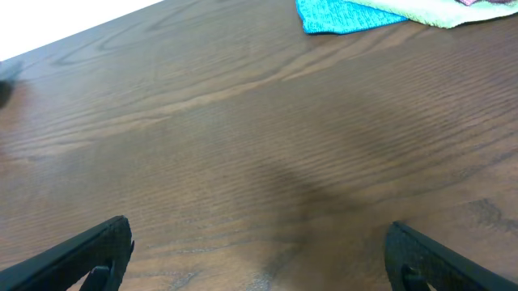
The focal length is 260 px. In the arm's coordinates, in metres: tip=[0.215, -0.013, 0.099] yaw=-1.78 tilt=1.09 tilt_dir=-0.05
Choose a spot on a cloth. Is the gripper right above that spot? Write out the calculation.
Cloth: pixel (337, 16)
Where the gripper would land: (302, 286)
Error right in the picture: about 0.074 m
Error up in the picture: about 0.300 m
Picture right, in the arm's axes = (cos(yaw), sin(yaw)) = (cos(-1.78), sin(-1.78)) = (-0.208, -0.978)
Picture up, in the arm's axes = (-sin(yaw), cos(yaw)) = (0.978, -0.208)
Move = error right * picture right + error up * picture up = 0.074 * (-0.208, -0.978) + 0.300 * (0.978, -0.208) = (0.278, -0.135) m
Target = tip + move = (0.215, -0.013) + (0.278, -0.135) = (0.493, -0.148) m
Length of the move = sqrt(0.278^2 + (-0.135)^2) = 0.309 m
Lined up (within 0.02 m)? 0.309 >= 0.02, so no
